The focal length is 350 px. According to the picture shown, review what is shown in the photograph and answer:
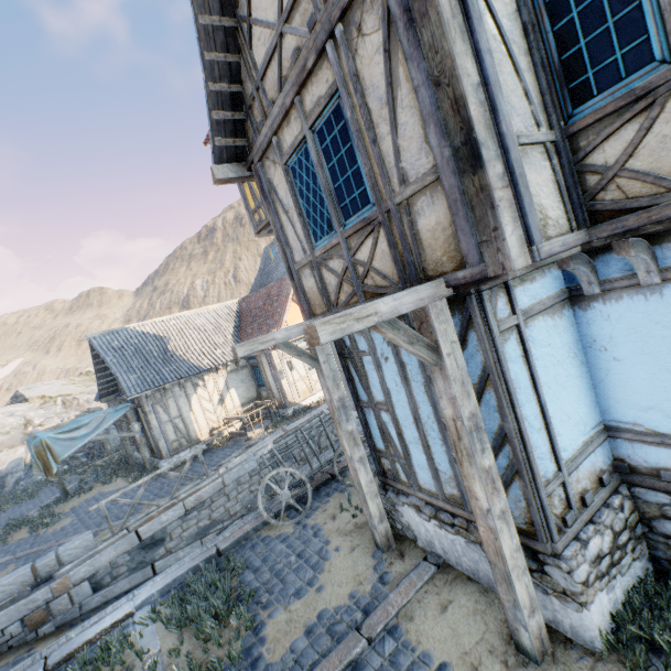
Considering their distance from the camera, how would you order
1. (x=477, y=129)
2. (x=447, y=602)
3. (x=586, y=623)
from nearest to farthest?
(x=477, y=129) < (x=586, y=623) < (x=447, y=602)

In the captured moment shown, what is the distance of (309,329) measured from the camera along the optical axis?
2855 millimetres

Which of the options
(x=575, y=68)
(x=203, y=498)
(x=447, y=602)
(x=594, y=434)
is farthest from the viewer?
(x=203, y=498)

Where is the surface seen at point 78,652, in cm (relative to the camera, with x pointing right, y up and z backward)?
(-437, -540, -586)

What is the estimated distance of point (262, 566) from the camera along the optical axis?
656 centimetres

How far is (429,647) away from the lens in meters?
4.18

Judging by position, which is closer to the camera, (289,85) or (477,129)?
(477,129)

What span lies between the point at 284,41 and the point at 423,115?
262cm

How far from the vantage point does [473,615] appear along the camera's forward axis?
173 inches

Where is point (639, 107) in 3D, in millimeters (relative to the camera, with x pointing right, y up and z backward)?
(2410, 1808, -2865)

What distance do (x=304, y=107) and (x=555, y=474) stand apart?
5.24 metres

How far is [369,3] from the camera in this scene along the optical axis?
3254mm

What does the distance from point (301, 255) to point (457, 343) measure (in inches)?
125

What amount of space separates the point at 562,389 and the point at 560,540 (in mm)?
1589

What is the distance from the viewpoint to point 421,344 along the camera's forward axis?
3341 mm

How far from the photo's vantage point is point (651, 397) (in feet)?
12.9

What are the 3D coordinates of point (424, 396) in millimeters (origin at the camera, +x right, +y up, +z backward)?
(1163, -797, -4630)

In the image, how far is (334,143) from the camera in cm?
424

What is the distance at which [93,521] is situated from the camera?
11.5m

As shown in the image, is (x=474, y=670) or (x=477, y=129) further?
(x=474, y=670)

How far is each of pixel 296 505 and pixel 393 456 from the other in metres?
3.31

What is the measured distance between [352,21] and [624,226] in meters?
3.19

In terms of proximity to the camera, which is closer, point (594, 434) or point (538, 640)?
point (538, 640)
